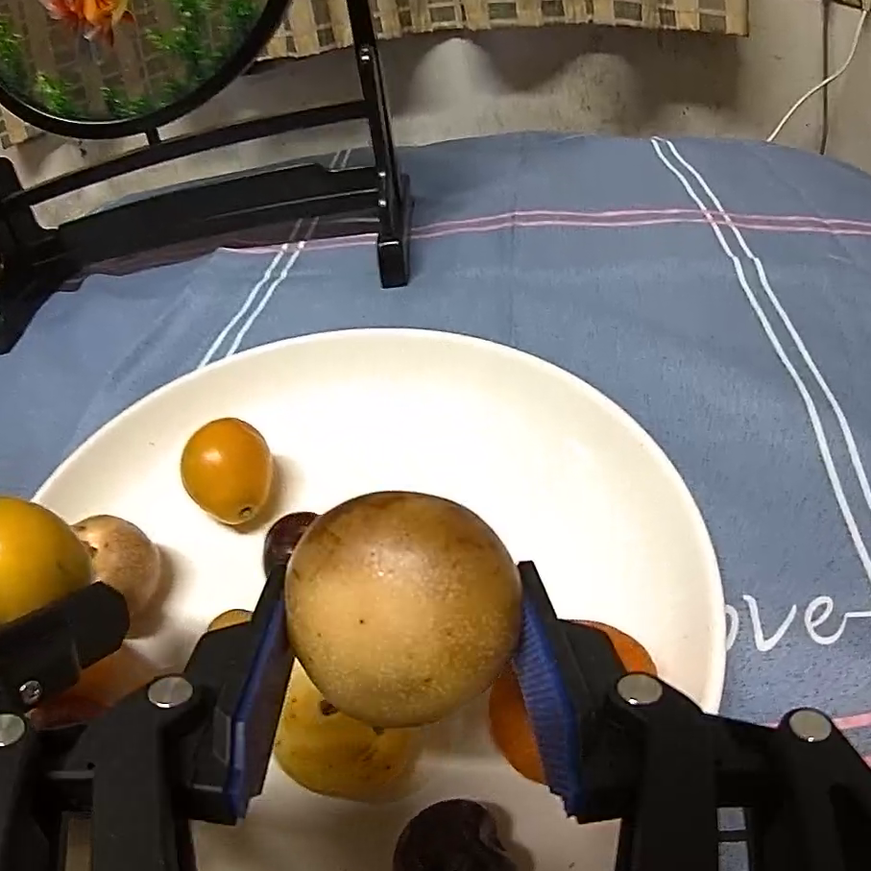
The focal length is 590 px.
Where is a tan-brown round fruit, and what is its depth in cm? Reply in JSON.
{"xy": [401, 584], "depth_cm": 9.4}
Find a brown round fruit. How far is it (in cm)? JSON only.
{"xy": [124, 558], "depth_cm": 18.6}
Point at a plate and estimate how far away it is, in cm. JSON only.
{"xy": [454, 394], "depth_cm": 23.9}
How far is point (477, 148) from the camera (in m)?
0.51
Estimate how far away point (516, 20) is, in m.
0.72
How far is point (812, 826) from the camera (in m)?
0.04
